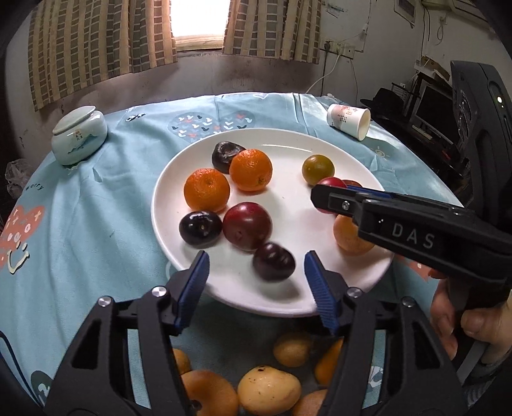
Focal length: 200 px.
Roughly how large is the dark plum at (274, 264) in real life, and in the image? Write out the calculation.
True span ~ 3.1 cm
Opposite edges: (258, 248), (288, 278)
Span in pixels = sqrt((288 - 258)**2 + (278 - 248)**2) = 42 px
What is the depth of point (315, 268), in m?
0.098
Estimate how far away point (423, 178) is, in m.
0.276
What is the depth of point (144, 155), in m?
0.267
